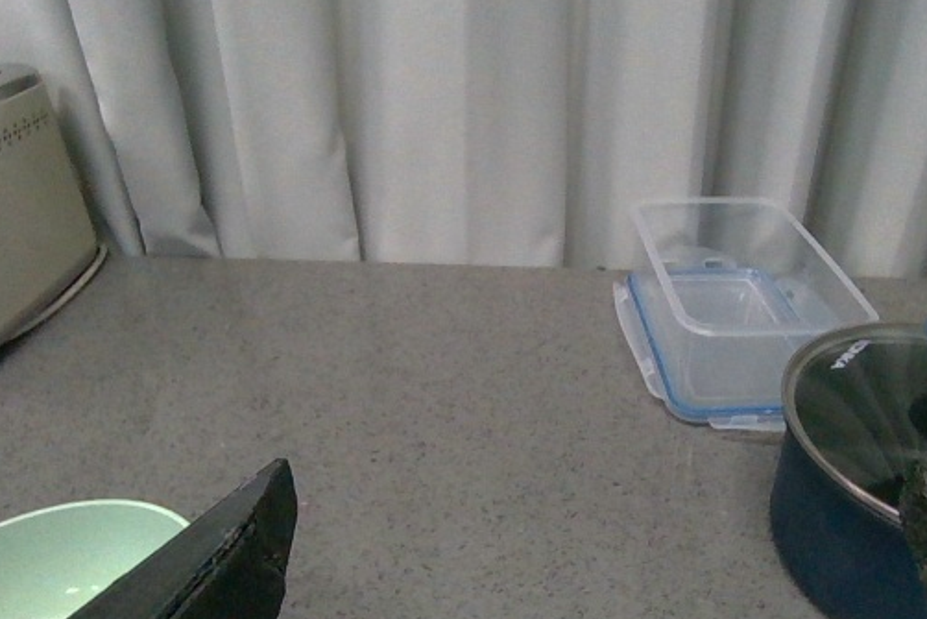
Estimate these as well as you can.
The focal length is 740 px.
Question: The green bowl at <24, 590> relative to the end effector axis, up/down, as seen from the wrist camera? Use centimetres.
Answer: 21.0 down

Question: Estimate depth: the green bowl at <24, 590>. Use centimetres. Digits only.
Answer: 33.7

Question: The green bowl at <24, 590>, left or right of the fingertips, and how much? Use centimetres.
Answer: 23.9 left

